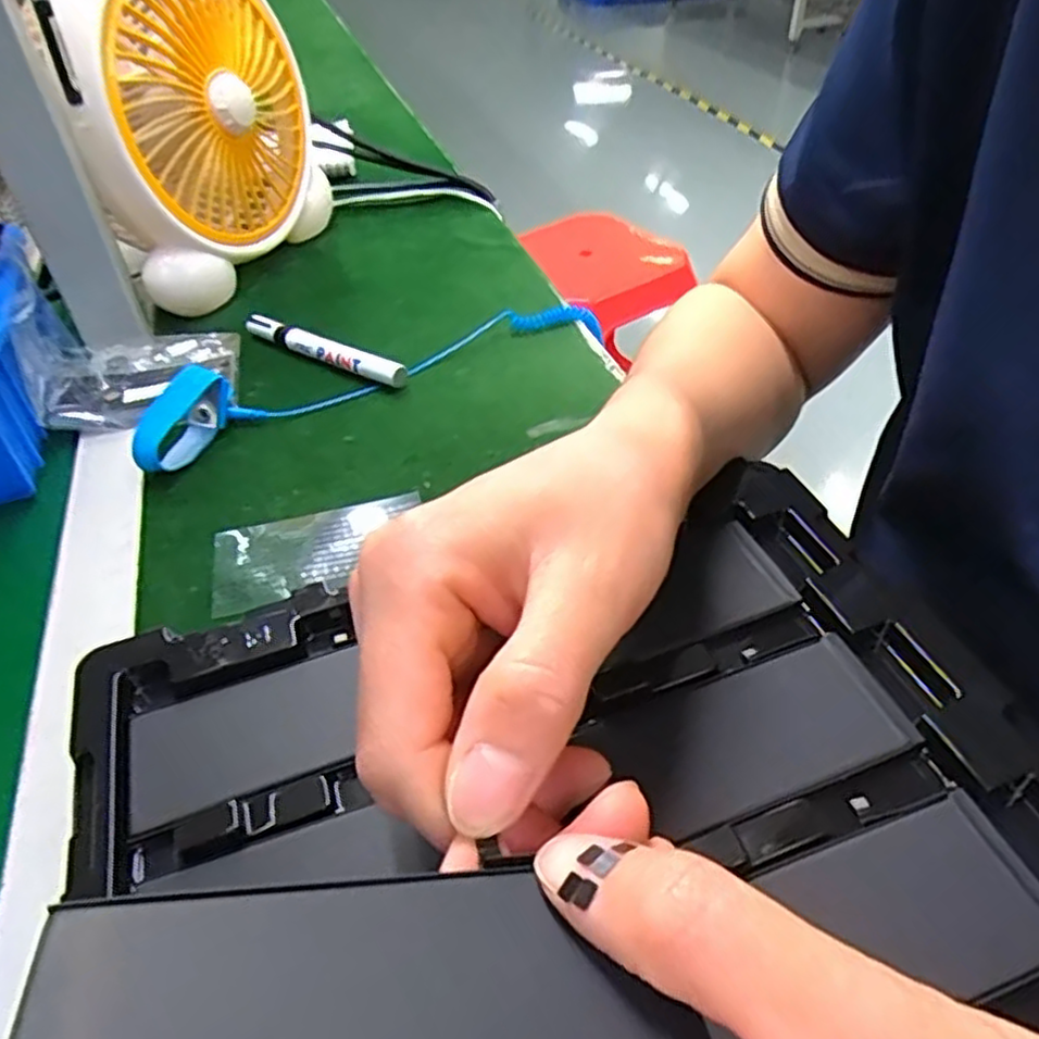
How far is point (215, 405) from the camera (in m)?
0.479
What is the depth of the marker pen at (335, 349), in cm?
52.4
